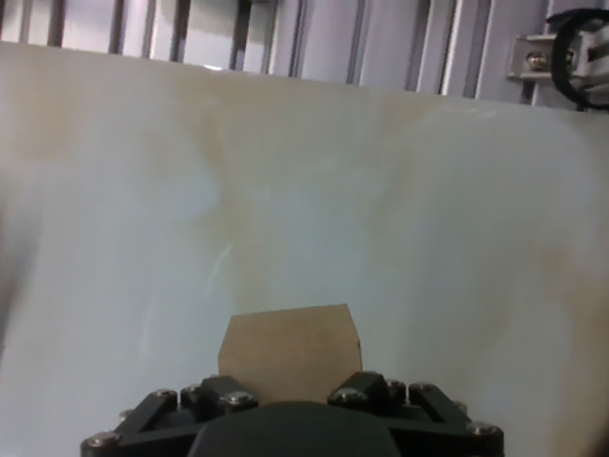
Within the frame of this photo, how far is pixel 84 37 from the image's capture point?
38.1 centimetres

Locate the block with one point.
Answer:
(288, 353)

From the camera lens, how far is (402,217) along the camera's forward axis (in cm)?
40.0

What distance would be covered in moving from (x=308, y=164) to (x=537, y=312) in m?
0.194

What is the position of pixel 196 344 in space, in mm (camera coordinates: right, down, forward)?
(-76, 81, 400)

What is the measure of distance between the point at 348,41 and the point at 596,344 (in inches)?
10.96

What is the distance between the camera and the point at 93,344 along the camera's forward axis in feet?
1.299

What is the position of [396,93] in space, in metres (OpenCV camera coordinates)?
(0.063, -0.093, 0.392)

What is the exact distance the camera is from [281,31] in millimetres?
387

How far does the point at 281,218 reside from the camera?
39.6 cm

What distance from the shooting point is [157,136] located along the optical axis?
1.269 ft

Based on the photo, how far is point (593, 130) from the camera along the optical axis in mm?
401

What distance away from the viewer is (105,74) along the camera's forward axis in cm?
38.2

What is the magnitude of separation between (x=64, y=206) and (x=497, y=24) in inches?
12.60

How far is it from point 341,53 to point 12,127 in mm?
226
